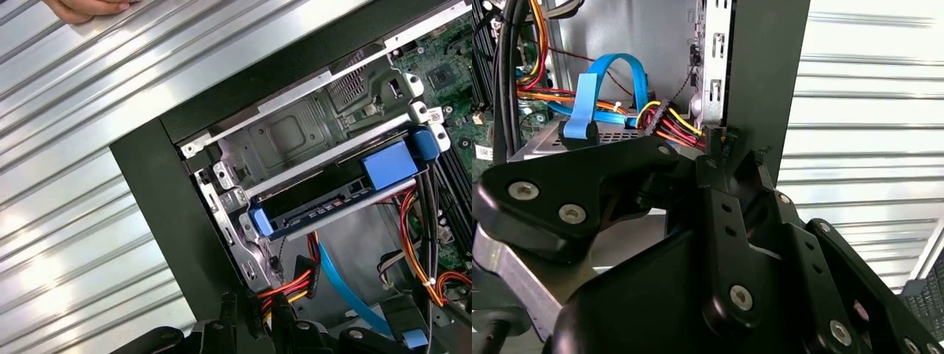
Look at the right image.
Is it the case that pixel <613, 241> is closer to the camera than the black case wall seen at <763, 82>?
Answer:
No.
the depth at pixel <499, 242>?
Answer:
0.065 m.
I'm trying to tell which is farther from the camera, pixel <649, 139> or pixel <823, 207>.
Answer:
Pixel <823, 207>.
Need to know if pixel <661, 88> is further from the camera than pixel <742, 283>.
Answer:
Yes.
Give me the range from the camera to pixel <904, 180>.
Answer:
0.423 m.
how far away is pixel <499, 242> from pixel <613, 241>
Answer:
0.201 m.
